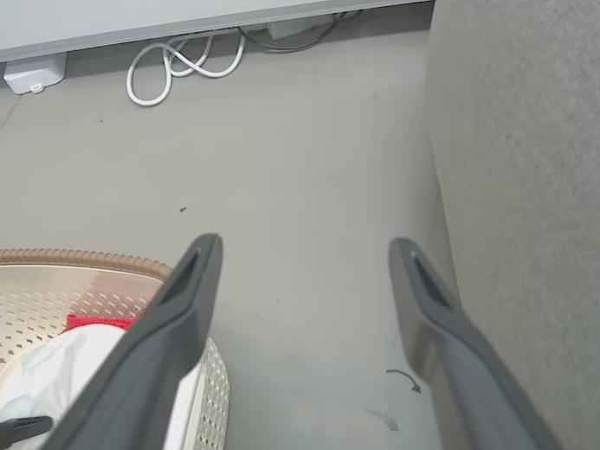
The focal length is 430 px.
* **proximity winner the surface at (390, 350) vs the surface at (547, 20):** The surface at (547, 20).
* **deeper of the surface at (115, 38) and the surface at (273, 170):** The surface at (115, 38).
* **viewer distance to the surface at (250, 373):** 16.0 inches.
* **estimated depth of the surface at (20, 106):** 27.9 inches.
